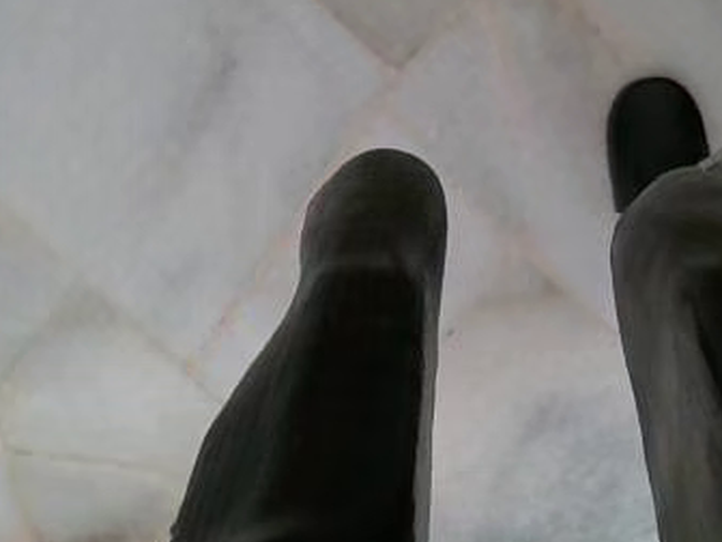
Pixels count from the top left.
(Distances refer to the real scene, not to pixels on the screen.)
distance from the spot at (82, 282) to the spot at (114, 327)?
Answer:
Measured in 3D, the distance from the spot at (82, 282) to the spot at (114, 327) is 0.042 m.
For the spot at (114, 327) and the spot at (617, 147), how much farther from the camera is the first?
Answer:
Measured from the camera, the spot at (114, 327) sits behind the spot at (617, 147) by 0.124 m.
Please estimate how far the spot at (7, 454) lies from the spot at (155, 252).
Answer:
The real-world distance between the spot at (7, 454) and the spot at (155, 252) is approximately 0.214 m.
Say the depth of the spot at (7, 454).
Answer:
The camera sees the spot at (7, 454) at a depth of 0.758 m.
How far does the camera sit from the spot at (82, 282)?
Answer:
Looking through the camera, the spot at (82, 282) is about 0.708 m away.
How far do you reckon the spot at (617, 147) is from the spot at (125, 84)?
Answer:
The spot at (617, 147) and the spot at (125, 84) sit about 0.362 m from each other.
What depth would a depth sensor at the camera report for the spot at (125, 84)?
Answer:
Along the camera's viewing axis, the spot at (125, 84) is 0.664 m out.
